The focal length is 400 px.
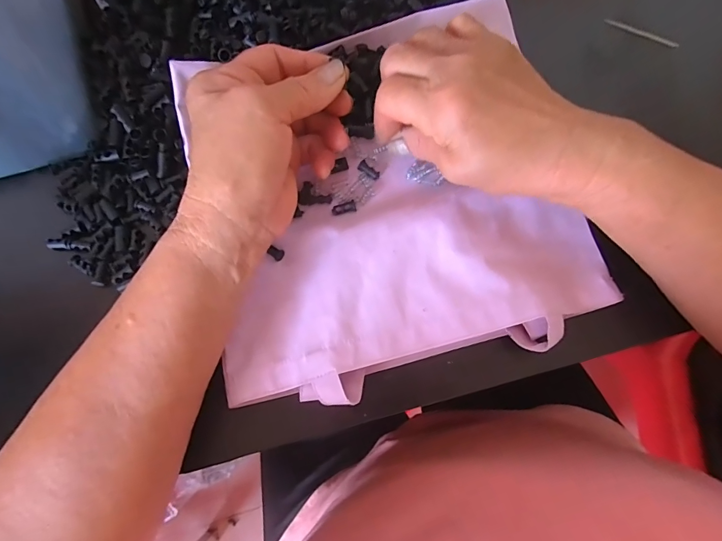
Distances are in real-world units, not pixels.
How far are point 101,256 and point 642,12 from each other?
520 mm

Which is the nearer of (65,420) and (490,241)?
(65,420)

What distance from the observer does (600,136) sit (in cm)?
21.4

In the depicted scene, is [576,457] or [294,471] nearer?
[576,457]

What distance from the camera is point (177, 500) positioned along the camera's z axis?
2.772 feet

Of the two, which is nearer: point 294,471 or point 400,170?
point 400,170

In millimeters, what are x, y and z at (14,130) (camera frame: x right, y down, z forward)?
(-237, -96, 273)

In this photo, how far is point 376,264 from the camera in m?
0.259

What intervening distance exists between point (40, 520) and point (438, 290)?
0.754ft

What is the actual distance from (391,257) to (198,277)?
0.385 ft

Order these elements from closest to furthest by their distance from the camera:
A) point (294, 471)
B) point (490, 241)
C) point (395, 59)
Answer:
point (395, 59)
point (490, 241)
point (294, 471)

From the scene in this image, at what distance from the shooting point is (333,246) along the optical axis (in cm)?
26.4

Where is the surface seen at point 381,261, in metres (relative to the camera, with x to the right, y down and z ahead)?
(0.013, -0.006, 0.260)

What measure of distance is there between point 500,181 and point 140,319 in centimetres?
20.2

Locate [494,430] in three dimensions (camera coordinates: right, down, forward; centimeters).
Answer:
(10.9, 13.0, 33.2)

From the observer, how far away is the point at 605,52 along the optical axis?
321mm

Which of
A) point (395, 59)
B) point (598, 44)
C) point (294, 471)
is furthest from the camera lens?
point (294, 471)

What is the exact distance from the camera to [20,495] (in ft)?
0.592

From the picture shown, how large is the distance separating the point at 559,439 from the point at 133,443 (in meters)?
0.275

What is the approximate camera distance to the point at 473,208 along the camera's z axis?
0.883 ft

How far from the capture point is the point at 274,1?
0.983ft

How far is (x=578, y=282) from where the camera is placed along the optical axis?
0.267 meters

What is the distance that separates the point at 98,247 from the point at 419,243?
220mm
